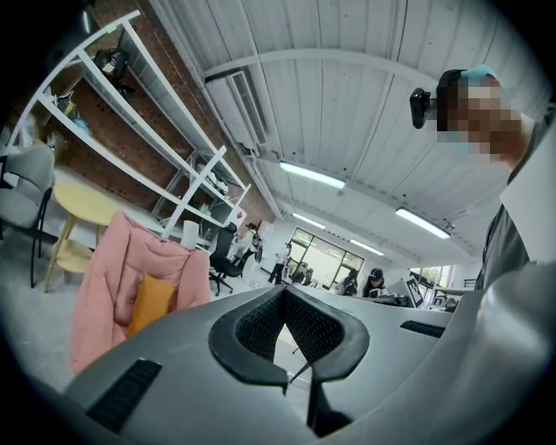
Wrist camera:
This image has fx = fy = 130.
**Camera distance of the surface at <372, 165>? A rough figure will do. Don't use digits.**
One hundred sixty-eight centimetres

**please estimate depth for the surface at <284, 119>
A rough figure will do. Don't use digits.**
One hundred seventy-four centimetres

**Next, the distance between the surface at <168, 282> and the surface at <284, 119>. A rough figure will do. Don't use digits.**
Two hundred thirty-seven centimetres

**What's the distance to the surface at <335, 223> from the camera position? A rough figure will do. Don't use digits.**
Three hundred ninety-one centimetres

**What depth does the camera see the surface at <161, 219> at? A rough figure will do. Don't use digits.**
One hundred sixty-nine centimetres

